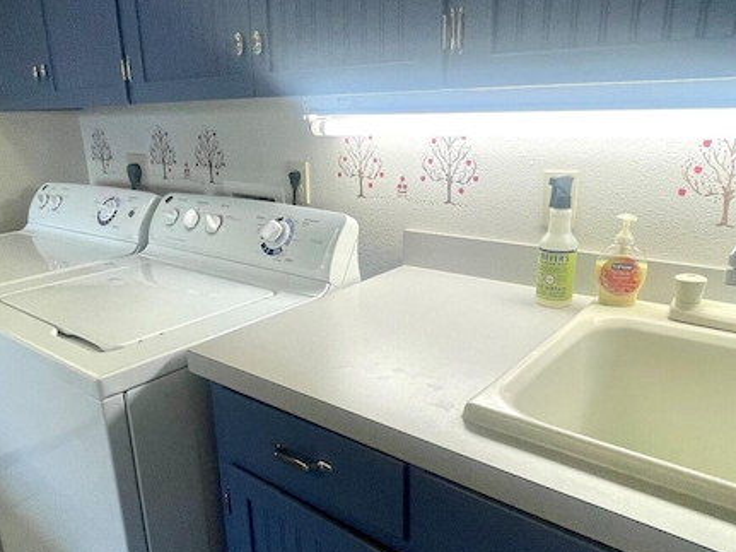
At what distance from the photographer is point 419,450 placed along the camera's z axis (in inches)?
29.2

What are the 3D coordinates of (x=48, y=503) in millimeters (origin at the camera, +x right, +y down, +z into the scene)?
(-696, 495, 1225)

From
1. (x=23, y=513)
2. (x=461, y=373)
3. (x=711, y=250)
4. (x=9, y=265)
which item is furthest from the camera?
(x=9, y=265)

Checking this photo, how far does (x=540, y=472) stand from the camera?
668 millimetres

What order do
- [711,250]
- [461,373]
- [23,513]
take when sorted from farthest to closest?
[23,513]
[711,250]
[461,373]

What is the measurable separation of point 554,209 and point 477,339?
0.32 meters

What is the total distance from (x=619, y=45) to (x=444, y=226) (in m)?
0.67

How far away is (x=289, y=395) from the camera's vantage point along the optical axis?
2.87 feet

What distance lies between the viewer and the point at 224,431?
1056 millimetres

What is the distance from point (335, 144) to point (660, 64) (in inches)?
36.3

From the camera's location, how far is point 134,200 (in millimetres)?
1875

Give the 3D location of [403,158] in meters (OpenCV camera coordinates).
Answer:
(0.09, -0.30, 1.46)

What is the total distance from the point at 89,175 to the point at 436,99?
1.84 meters

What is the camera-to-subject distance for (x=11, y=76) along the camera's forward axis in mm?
1966

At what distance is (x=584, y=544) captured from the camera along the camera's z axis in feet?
2.09

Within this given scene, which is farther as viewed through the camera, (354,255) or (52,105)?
(52,105)

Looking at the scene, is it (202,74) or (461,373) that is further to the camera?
(202,74)

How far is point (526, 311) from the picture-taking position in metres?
1.16

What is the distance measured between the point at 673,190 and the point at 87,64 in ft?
5.15

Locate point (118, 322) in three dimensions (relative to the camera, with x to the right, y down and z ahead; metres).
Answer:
(-0.52, 0.10, 1.19)

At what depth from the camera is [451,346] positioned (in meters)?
1.01

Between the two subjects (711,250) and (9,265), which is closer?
(711,250)

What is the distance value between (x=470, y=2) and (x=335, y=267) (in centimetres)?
63
